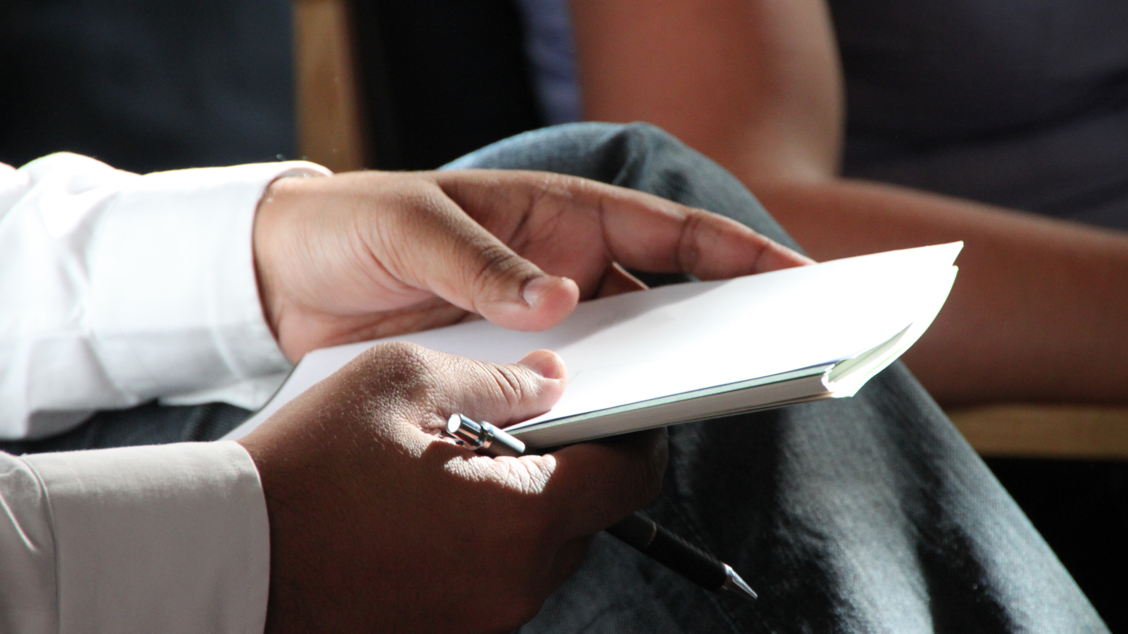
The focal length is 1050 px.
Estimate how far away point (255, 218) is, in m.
0.38
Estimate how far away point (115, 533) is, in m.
0.24
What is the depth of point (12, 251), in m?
0.38
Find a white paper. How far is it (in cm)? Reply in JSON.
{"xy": [693, 333], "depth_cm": 29.9}
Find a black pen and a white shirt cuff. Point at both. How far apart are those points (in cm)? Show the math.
Black pen: pixel (623, 529), depth ≈ 28.3 cm
White shirt cuff: pixel (184, 281), depth ≈ 38.1 cm
Difference in the image plane ≈ 16.9 cm
Depth difference = 38.1 - 28.3 = 9.8 cm
Total distance = √(difference in the image plane² + depth difference²) = √(16.9² + 9.8²) = 19.5 cm
